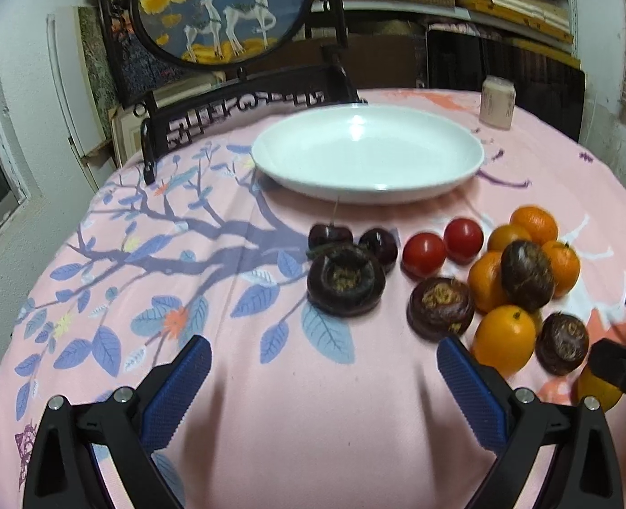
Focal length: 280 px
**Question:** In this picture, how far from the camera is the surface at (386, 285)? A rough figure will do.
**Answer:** 7 inches

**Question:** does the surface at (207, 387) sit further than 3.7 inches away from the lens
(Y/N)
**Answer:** Y

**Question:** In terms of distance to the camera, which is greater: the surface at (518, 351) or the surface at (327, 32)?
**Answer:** The surface at (327, 32)

